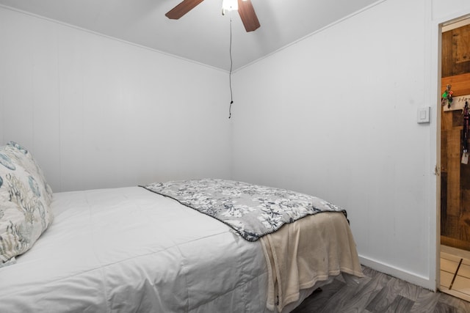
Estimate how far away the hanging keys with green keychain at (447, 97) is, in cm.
238.5
